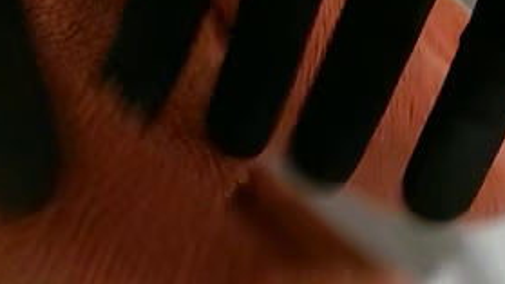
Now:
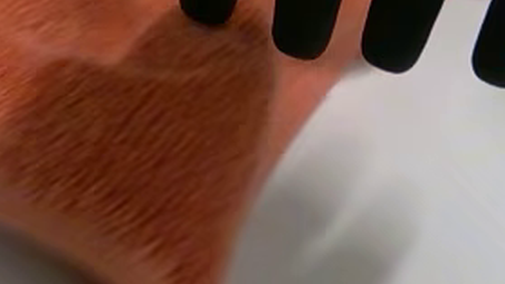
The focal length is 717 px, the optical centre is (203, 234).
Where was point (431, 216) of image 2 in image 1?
out of view
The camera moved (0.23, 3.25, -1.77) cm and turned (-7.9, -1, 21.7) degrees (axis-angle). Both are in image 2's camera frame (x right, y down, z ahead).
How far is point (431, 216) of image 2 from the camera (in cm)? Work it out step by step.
Same point in image 1: out of view, so can't triangulate
Depth ≈ 23.8 cm
